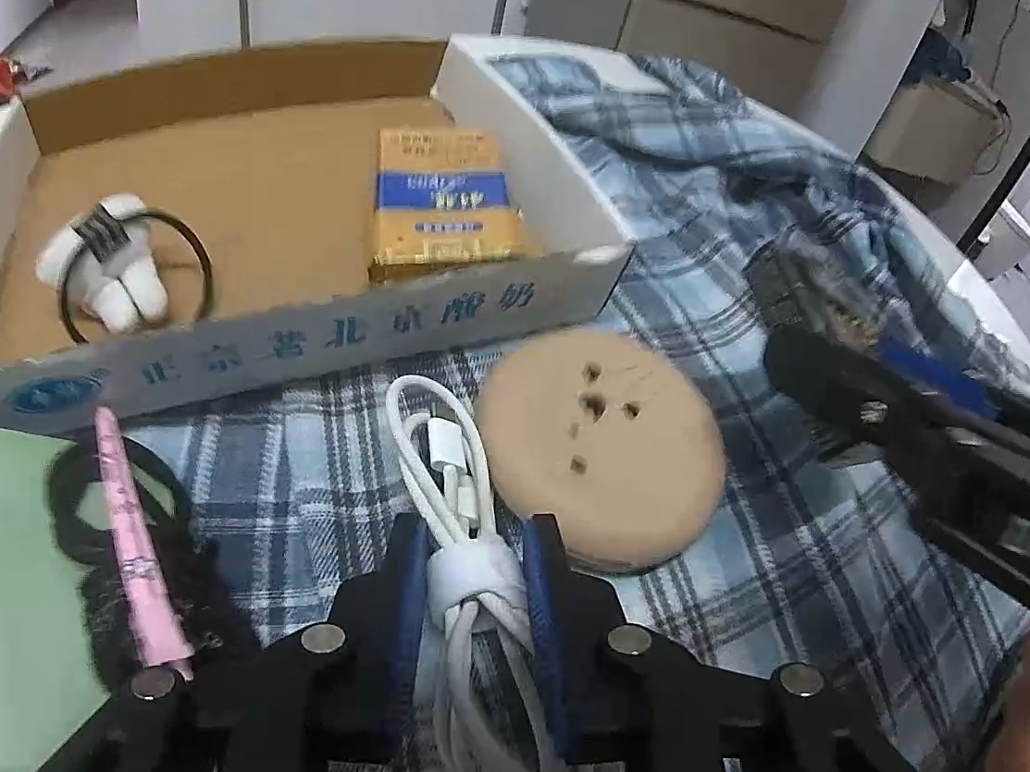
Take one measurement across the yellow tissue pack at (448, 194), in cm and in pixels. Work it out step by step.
True span ≈ 5.4 cm
Edges: (374, 201), (510, 190)
Apparent span = √((510 − 374)² + (201 − 190)²) = 136 px
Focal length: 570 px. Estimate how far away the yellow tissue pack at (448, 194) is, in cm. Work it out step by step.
Depth = focal length × true span ÷ apparent span = 570 × 5.4 ÷ 136 = 22.6 cm
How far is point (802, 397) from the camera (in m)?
0.126
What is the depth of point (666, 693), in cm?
6.6
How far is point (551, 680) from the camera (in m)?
0.077
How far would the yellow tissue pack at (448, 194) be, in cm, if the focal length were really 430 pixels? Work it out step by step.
Depth = focal length × true span ÷ apparent span = 430 × 5.4 ÷ 136 = 17.1 cm
